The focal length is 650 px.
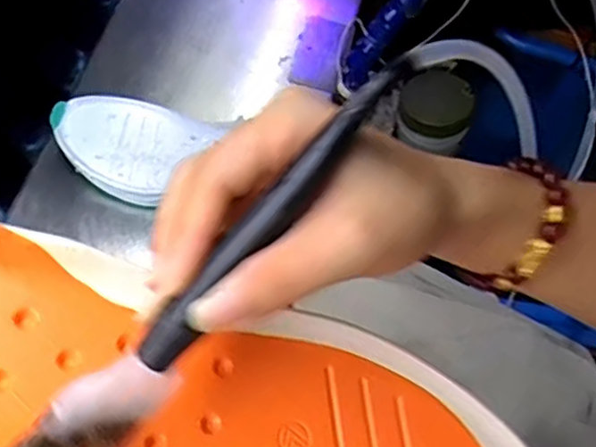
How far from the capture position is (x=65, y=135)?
520 mm

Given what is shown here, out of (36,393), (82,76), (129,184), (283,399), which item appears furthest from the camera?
(82,76)

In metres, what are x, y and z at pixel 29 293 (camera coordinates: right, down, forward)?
(-0.100, 0.026, 0.243)

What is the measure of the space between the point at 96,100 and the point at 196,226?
1.249 ft

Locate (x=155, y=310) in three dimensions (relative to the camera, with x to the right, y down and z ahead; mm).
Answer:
(-45, 27, 206)

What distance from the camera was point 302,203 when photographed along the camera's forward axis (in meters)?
0.20

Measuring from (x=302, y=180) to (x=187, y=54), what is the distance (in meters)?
0.44

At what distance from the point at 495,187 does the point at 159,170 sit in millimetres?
343

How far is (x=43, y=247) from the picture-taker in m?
0.24

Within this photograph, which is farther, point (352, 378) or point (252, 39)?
point (252, 39)

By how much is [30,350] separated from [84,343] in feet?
0.06

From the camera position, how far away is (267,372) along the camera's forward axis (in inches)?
10.60

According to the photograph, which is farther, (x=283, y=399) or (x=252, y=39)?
(x=252, y=39)

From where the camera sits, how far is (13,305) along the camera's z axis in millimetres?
239

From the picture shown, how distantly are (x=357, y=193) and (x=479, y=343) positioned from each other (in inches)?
12.33

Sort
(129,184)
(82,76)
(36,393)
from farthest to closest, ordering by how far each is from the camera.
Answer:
(82,76)
(129,184)
(36,393)

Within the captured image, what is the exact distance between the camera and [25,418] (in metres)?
0.22

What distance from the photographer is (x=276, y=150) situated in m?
0.20

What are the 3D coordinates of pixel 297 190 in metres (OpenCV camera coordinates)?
(0.000, -0.010, 0.197)

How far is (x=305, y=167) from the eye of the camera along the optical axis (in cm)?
19.6

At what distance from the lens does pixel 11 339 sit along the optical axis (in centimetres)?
23.4

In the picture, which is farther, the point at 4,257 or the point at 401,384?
the point at 401,384

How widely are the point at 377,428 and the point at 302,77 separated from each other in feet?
1.26
